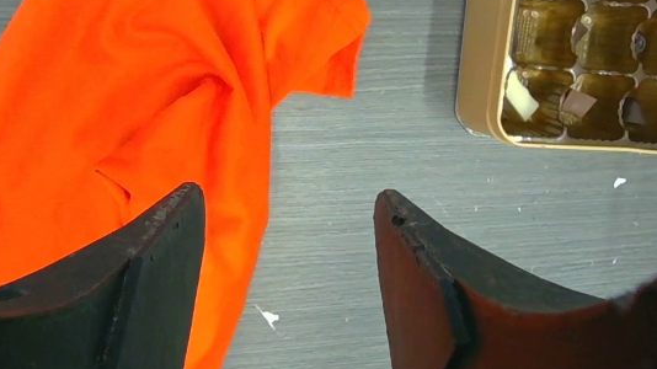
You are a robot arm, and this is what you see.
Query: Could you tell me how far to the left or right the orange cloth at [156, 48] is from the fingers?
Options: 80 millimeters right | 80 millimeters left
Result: 80 millimeters left
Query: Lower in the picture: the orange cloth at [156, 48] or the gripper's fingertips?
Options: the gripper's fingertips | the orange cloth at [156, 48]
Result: the gripper's fingertips
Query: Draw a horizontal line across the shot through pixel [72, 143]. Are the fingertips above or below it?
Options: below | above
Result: below
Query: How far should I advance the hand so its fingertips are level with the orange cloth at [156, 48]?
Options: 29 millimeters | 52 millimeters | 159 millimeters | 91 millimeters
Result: 159 millimeters
